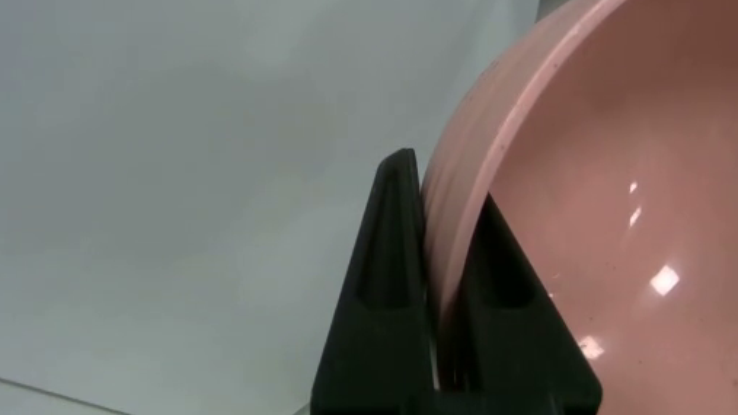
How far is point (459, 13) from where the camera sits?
273mm

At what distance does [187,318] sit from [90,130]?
145 mm

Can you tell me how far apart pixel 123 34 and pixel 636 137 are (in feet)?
0.581

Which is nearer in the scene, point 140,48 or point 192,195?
point 140,48

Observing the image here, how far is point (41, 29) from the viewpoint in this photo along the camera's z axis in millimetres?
151

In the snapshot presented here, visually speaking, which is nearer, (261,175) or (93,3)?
(93,3)

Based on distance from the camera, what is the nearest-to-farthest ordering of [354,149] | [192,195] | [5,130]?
[5,130] < [192,195] < [354,149]

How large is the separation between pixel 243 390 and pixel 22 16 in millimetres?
326

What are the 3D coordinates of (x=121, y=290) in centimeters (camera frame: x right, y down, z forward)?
(-12.3, 4.1, 24.4)

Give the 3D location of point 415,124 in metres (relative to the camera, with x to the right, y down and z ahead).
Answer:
(0.032, -0.056, 0.316)

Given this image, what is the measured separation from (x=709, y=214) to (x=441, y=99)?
191mm

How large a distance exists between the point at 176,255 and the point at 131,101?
0.094 m

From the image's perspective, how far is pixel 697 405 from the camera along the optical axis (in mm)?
150

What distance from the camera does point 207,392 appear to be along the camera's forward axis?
36.2 cm

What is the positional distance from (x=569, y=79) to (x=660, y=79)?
1.20 inches

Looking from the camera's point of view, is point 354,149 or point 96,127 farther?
point 354,149

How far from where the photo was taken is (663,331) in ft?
0.527

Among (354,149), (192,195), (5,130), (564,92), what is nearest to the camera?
(564,92)

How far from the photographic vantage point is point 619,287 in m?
0.163

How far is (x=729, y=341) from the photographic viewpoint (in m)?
0.154

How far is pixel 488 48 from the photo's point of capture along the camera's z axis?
315 millimetres

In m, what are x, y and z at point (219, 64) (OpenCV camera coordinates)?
(-0.061, -0.059, 0.197)

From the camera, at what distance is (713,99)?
0.455ft
